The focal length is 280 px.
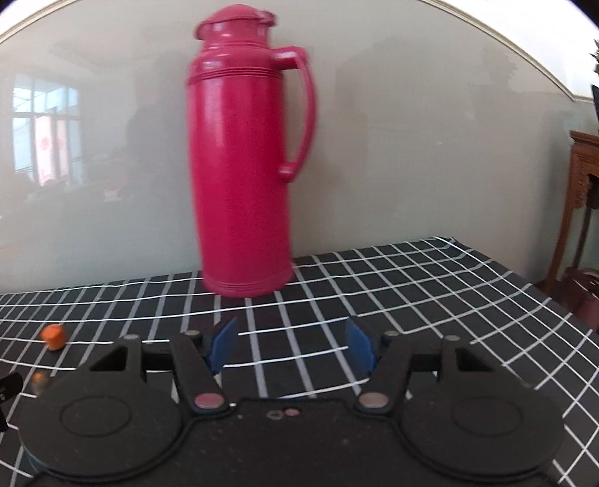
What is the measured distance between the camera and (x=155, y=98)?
0.34 meters

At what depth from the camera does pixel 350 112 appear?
421mm

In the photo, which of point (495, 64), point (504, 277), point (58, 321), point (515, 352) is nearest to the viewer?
point (515, 352)

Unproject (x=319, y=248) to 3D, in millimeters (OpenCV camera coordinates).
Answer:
(47, -10, 496)

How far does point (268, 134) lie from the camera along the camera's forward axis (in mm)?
301

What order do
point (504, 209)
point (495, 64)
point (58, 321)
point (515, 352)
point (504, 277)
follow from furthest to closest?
point (504, 209) → point (495, 64) → point (504, 277) → point (58, 321) → point (515, 352)

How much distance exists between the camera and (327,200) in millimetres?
468

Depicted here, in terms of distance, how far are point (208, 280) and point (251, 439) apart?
0.34 m

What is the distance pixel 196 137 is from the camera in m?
0.30

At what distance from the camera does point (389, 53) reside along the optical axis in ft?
1.28

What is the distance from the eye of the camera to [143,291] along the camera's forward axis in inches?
14.41

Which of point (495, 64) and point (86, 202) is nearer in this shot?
point (86, 202)

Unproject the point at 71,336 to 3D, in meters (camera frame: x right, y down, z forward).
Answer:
(-0.282, 0.104, 0.259)

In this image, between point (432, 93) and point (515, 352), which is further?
point (432, 93)

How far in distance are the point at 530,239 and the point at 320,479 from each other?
39.83 inches

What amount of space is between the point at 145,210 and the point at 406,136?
0.48 metres

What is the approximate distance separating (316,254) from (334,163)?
16.3 centimetres

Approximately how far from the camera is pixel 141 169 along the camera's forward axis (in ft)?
1.24

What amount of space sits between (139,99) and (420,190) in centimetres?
53.2

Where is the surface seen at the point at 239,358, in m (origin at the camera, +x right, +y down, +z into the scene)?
(-0.052, 0.101, 0.254)

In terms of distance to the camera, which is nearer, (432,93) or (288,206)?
(288,206)

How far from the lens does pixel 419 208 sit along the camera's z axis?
51.7cm

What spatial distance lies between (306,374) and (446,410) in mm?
202
